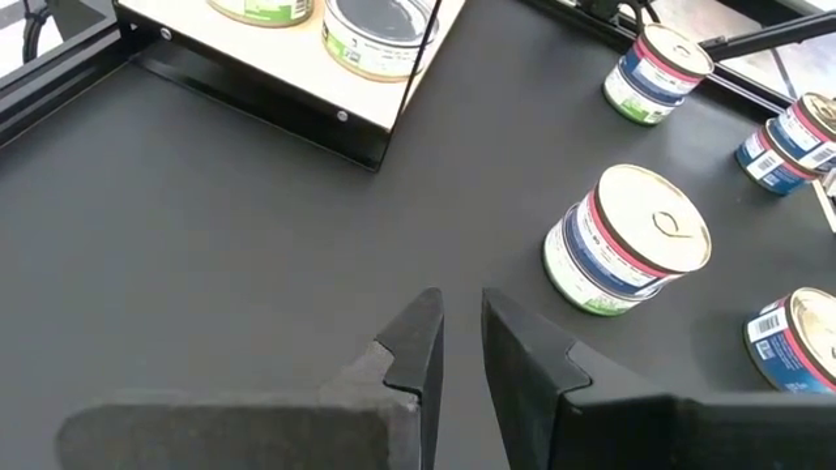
Ignoring left-right and up-down, how far ahead of the fingers along the gripper's axis is the can @ 790,330? Use centimetres. Reply in plain English.

The forward offset of the can @ 790,330 from the gripper's fingertips along the tool axis is 17.4 centimeters.

Is the can @ 790,330 rightward of where the gripper currently is? Yes or no?

yes

up or down in the cam view to aim at the can @ 790,330
Reply in plain English.

Per the wrist feed, pointing the jaws at the can @ 790,330 needs a move down.

